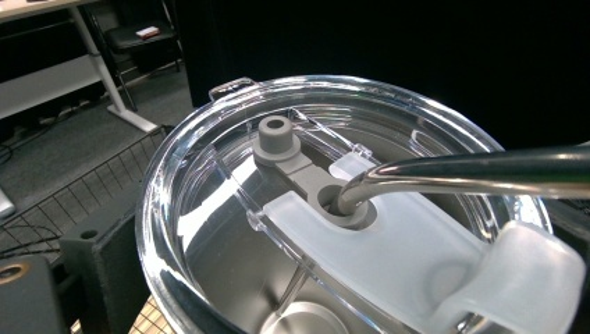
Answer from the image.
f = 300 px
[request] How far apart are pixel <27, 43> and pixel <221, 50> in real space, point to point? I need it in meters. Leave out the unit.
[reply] 1.081
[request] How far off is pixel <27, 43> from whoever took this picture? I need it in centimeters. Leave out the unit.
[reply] 155.9
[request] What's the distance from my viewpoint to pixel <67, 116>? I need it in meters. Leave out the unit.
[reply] 1.908
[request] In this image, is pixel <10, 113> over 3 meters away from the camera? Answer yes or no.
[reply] no
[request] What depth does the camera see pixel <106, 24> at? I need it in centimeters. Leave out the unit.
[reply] 195.9
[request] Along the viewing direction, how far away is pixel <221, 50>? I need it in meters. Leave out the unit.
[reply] 1.369
